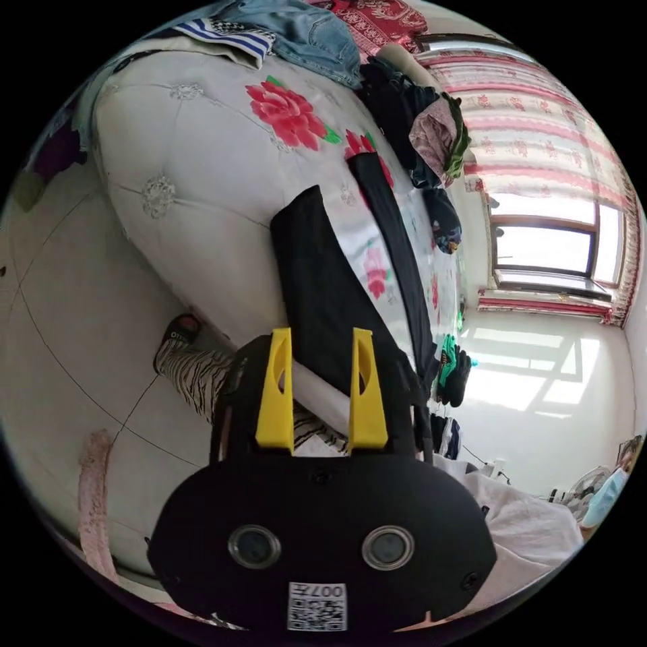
- How far off is pixel (174, 209) from whoever took this picture?
- 9.2 cm
- How long would a straight line from pixel (176, 284) to pixel (174, 209) be?
- 5.7 cm
- what depth is pixel (301, 209) at
- 15.5 cm
- Relative to pixel (291, 215), how far back does pixel (364, 242) sit?
- 10.2 cm
- Depth of pixel (385, 196) from the viewer?
- 29.1 cm
